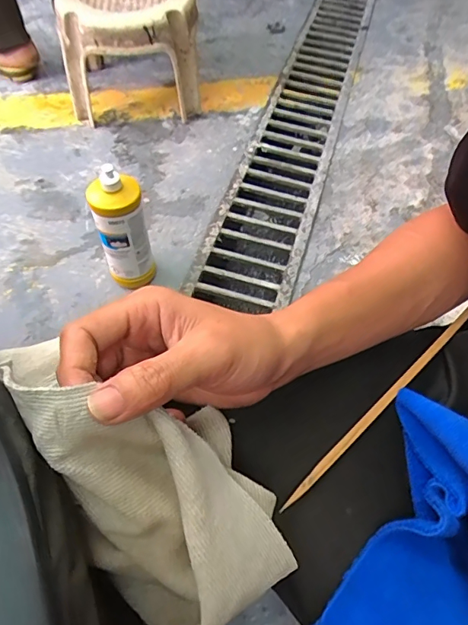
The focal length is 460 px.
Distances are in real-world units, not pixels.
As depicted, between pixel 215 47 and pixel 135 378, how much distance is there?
1360 millimetres

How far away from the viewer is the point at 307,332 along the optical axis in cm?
30.0

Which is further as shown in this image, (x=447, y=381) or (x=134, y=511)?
(x=447, y=381)

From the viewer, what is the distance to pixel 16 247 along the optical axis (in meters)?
0.916

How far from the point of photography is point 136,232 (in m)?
0.758

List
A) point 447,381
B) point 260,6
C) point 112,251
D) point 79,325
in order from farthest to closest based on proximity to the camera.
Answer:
point 260,6 → point 112,251 → point 447,381 → point 79,325

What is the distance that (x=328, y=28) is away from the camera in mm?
1412

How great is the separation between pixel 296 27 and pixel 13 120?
0.870 metres

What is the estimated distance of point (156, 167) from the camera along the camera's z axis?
1.058 m

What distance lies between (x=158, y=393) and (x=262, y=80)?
123.7 centimetres

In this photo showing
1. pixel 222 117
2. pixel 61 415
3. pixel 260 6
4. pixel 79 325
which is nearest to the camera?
pixel 61 415

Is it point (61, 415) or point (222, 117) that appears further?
point (222, 117)

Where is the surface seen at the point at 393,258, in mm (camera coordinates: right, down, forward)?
(129, -44, 373)

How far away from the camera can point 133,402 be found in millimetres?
220

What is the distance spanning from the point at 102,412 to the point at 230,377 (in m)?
0.070

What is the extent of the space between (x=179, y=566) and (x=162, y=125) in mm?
1105

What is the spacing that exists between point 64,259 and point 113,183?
0.262 metres

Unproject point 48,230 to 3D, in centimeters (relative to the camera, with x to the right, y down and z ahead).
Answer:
(-37.5, -16.6, 94.0)

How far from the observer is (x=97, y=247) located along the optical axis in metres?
0.923

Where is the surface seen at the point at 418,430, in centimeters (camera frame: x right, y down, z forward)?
(14.1, 9.0, 34.9)

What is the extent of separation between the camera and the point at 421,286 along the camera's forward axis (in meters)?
0.363

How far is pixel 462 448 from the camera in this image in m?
0.323
